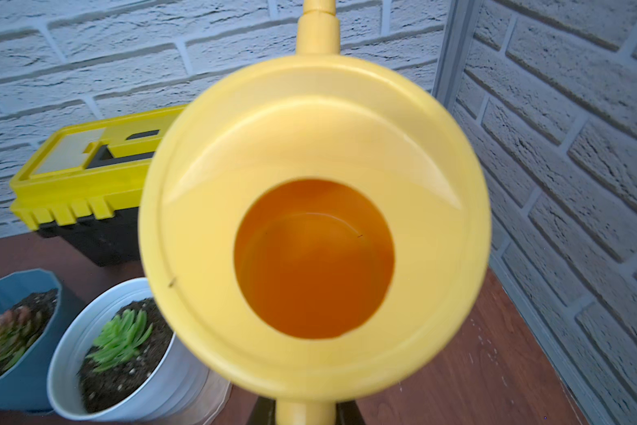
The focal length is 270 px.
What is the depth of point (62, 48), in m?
0.396
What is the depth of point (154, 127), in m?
0.415
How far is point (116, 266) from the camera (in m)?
0.493
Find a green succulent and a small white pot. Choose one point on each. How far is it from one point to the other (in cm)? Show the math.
Green succulent: at (122, 336), depth ≈ 28.4 cm
Small white pot: at (171, 388), depth ≈ 25.8 cm
Offset in the image plane ≈ 7.4 cm
Depth offset = 28.4 - 25.8 = 2.6 cm
Straight-line distance = sqrt(offset in the image plane^2 + depth offset^2) = sqrt(7.4^2 + 2.6^2) = 7.8 cm
